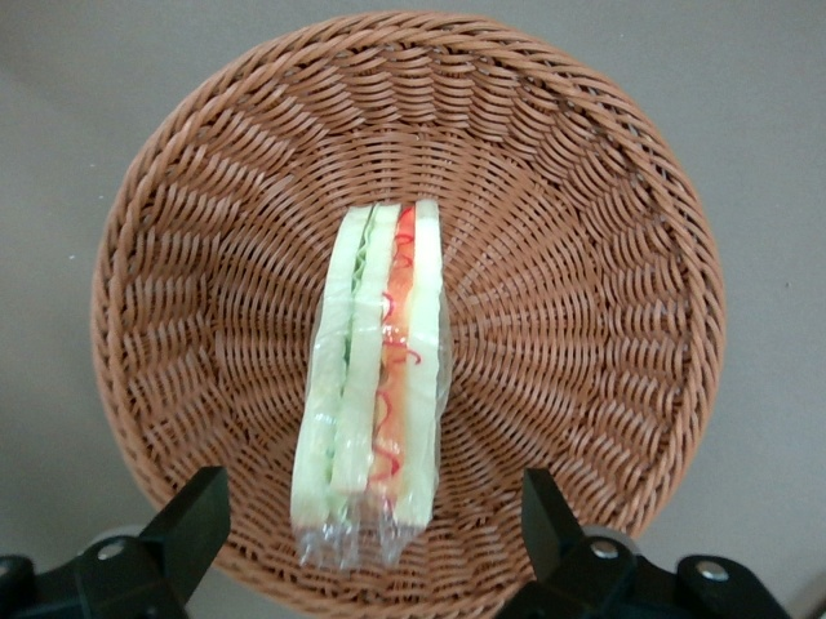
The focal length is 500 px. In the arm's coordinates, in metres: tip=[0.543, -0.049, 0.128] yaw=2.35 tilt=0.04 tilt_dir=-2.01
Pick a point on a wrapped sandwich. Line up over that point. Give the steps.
Wrapped sandwich: pixel (376, 388)
Spot straight below the gripper: (380, 470)
Error right in the image ≈ -0.002 m
Error up in the image ≈ 0.023 m
Image right, in the arm's axes = (cos(yaw), sin(yaw)) = (cos(2.35), sin(2.35)) = (-0.703, 0.711)
Image up, in the arm's axes = (-sin(yaw), cos(yaw)) = (-0.711, -0.703)
Move = error right · image right + error up · image up = -0.002 · (-0.703, 0.711) + 0.023 · (-0.711, -0.703) = (-0.015, -0.018) m
New position = tip + move = (0.543, -0.049) + (-0.015, -0.018) = (0.528, -0.067) m
Length of the move = √((-0.015)² + (-0.018)²) = 0.023 m
Lined up to begin with (within 0.02 m)? 0.023 ≥ 0.02, so no
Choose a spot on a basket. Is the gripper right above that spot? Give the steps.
Basket: pixel (195, 258)
Spot straight below the gripper: (380, 470)
Error right in the image ≈ -0.103 m
Error up in the image ≈ 0.071 m
Image right, in the arm's axes = (cos(yaw), sin(yaw)) = (cos(2.35), sin(2.35)) = (-0.703, 0.711)
Image up, in the arm's axes = (-sin(yaw), cos(yaw)) = (-0.711, -0.703)
Move = error right · image right + error up · image up = -0.103 · (-0.703, 0.711) + 0.071 · (-0.711, -0.703) = (0.022, -0.123) m
New position = tip + move = (0.543, -0.049) + (0.022, -0.123) = (0.565, -0.172) m
Length of the move = √(0.022² + (-0.123)²) = 0.125 m
Lined up (within 0.02 m)? 0.125 ≥ 0.02, so no
